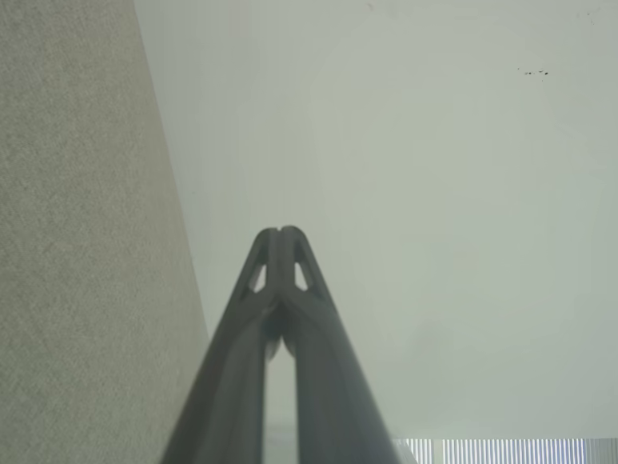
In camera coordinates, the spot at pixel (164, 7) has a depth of 49.8 cm.
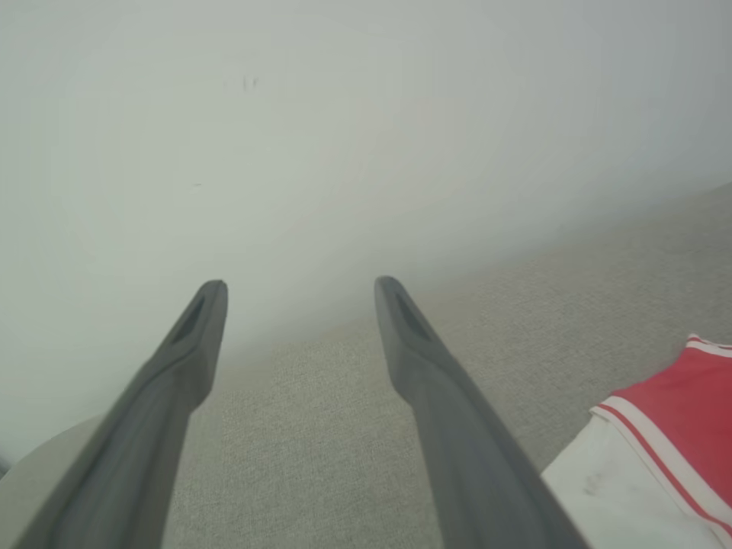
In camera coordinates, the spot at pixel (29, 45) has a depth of 33.3 cm.
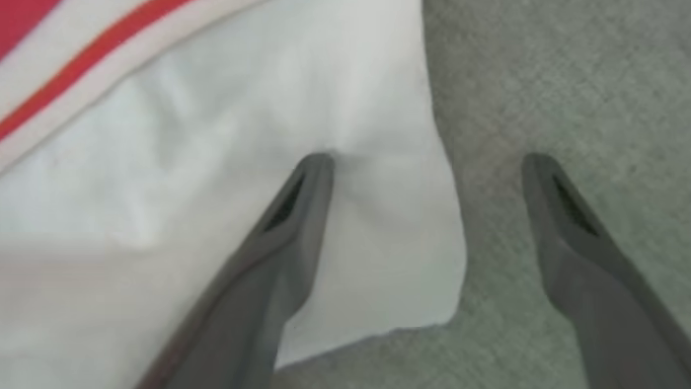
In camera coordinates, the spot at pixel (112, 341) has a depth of 11.6 cm.
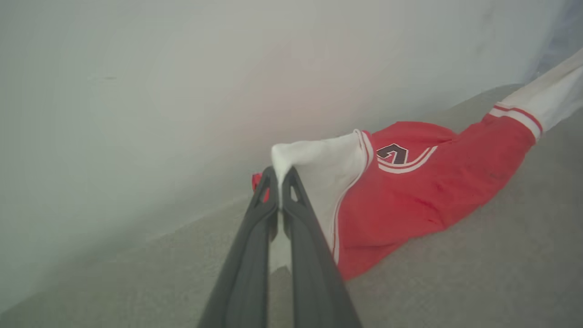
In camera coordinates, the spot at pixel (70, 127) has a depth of 29.3 cm.
